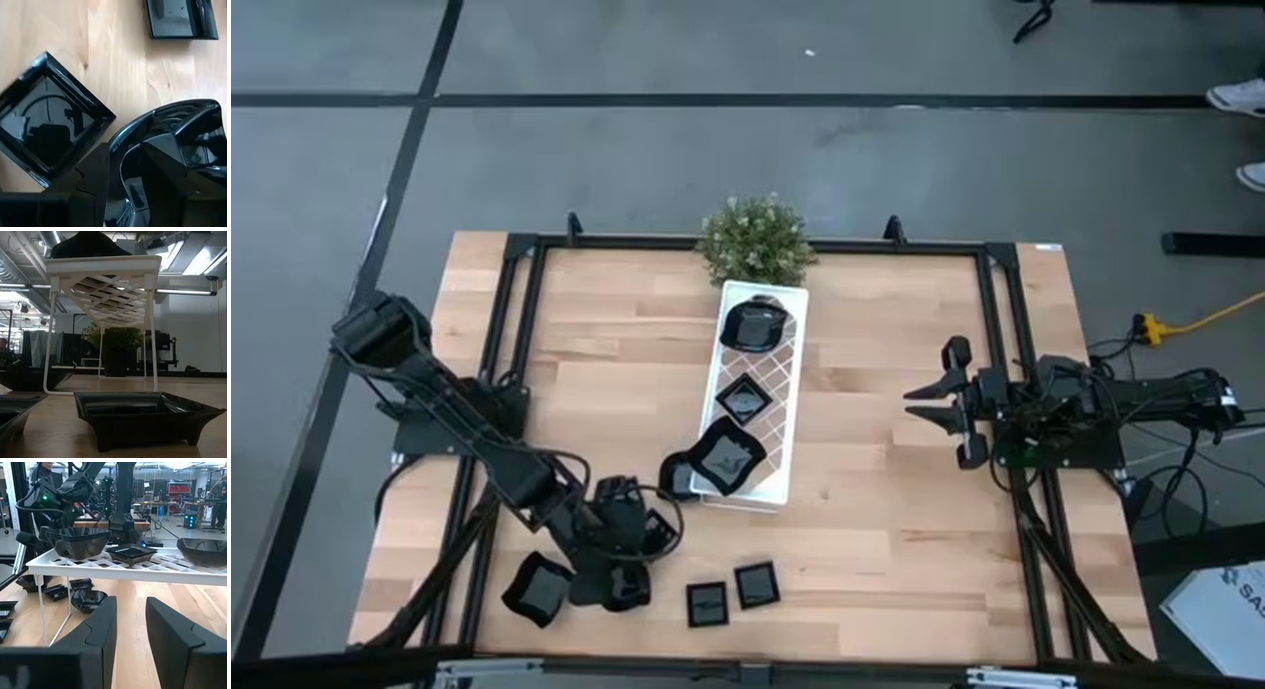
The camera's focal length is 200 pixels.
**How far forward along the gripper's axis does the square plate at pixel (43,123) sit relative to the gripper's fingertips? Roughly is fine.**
28 millimetres.

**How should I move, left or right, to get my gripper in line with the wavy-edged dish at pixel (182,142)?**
Right.

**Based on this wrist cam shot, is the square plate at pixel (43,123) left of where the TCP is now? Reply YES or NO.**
YES.

